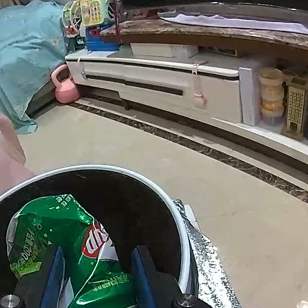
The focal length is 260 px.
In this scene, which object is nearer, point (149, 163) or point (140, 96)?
point (149, 163)

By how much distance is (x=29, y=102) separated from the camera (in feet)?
5.002

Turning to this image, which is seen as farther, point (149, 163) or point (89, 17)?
point (89, 17)

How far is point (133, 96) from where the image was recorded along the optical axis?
1.289 metres

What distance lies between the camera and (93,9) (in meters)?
1.279

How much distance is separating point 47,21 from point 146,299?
1780 millimetres

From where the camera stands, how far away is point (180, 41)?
912 millimetres

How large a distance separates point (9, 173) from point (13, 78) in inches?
52.07

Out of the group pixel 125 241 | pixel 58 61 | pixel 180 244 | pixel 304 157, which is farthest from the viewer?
pixel 58 61

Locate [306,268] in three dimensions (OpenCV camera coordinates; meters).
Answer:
(0.437, 0.285, 0.576)

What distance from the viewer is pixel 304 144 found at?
794 mm

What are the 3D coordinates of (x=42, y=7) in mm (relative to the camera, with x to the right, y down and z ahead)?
(-725, -1082, 1533)

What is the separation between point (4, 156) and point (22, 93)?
1.293m

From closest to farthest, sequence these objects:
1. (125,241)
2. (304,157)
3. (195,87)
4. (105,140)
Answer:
1. (125,241)
2. (304,157)
3. (195,87)
4. (105,140)

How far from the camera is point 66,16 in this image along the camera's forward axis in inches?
55.98

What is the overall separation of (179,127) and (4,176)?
921mm

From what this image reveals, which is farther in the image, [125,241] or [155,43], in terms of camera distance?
[155,43]

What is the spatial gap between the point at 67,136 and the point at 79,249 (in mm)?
1329

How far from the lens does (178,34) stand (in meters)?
0.899

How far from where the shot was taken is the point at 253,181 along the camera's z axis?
85.4 centimetres

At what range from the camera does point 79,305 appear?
0.087 metres

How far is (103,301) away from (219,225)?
711 mm

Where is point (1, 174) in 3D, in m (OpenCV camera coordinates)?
(-0.225, 0.027, 0.337)
